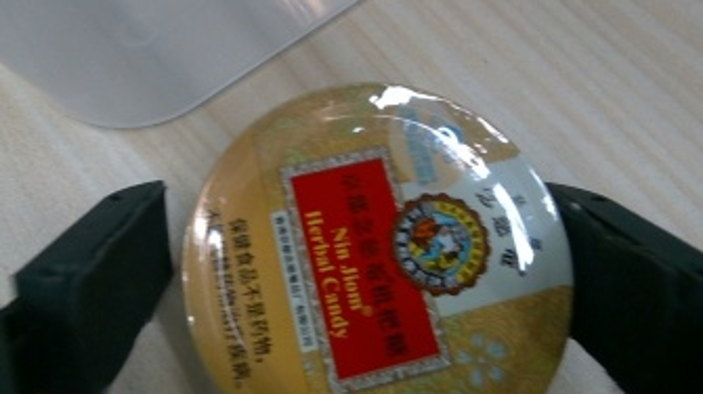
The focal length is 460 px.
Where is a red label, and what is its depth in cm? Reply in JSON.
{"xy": [380, 332], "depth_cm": 8.3}
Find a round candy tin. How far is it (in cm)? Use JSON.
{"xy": [380, 277], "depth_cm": 8.5}
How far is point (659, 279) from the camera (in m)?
0.061
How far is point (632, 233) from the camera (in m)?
0.070
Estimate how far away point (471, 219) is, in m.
0.077
